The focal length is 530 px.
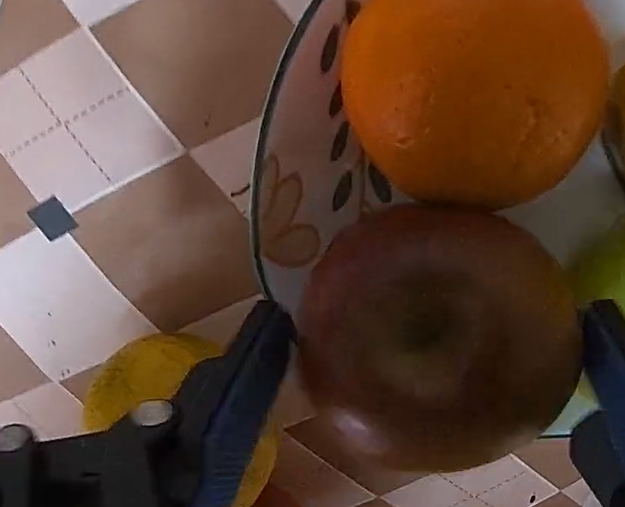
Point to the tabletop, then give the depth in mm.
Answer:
(104, 118), 149 mm

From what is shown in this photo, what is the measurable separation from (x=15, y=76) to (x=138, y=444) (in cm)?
12.8

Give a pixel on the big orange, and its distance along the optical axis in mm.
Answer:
(472, 75), 91 mm

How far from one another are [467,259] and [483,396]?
2.7 centimetres

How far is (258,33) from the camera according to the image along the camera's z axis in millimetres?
143

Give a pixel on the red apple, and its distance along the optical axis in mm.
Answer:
(440, 337), 92 mm

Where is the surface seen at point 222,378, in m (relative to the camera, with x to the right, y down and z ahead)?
(-0.016, 0.022, 0.091)

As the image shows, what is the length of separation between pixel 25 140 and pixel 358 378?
0.13 meters

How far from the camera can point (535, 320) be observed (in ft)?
0.30

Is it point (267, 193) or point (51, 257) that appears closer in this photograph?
point (267, 193)

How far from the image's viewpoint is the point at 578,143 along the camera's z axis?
0.10 m

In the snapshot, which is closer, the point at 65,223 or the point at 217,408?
the point at 217,408

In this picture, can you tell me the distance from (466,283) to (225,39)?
3.94 inches

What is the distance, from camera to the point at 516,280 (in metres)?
0.09

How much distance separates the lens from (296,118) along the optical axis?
0.415 feet

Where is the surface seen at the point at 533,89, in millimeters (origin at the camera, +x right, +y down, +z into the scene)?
(42, -32, 92)

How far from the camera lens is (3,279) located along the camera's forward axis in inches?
6.44

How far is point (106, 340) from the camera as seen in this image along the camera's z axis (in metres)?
0.17

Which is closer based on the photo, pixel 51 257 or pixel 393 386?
pixel 393 386

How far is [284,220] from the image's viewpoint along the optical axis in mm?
134
